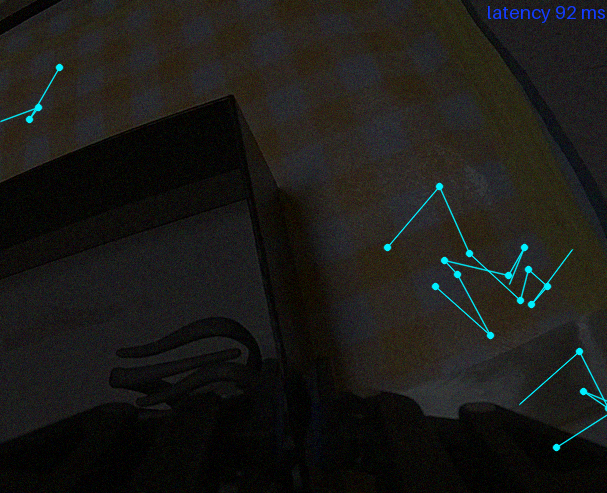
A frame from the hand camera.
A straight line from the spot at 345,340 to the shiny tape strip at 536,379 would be 7.8 centimeters long.
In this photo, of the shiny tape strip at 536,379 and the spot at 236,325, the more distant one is the spot at 236,325.
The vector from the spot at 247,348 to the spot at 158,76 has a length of 18.1 centimeters.
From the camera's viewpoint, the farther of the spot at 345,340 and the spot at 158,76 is the spot at 158,76.
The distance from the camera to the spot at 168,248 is 24.6 centimeters.
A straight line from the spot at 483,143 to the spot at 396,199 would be 4.9 centimeters long.
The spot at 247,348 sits 20.9 centimeters from the camera.
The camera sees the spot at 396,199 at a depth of 22.8 centimeters.
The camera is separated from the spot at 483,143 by 22.7 centimeters.
